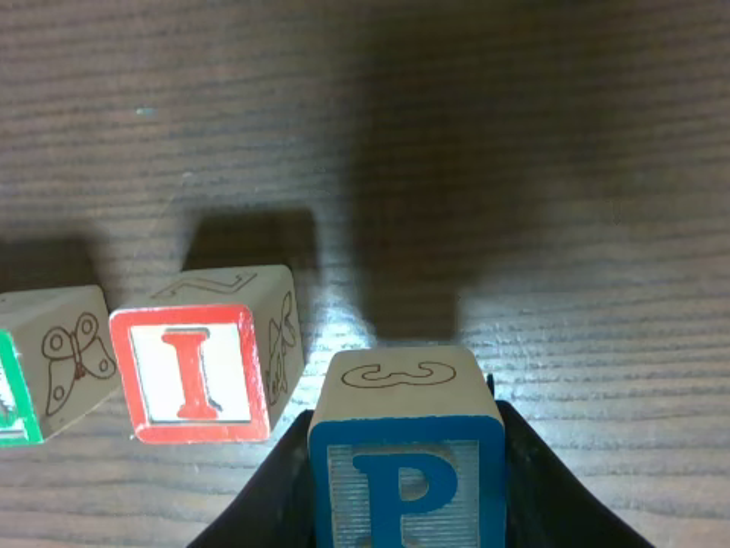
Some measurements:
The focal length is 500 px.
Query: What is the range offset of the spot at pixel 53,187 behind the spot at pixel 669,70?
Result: 26 mm
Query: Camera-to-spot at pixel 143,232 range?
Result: 129 mm
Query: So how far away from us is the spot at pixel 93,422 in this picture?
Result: 146 mm
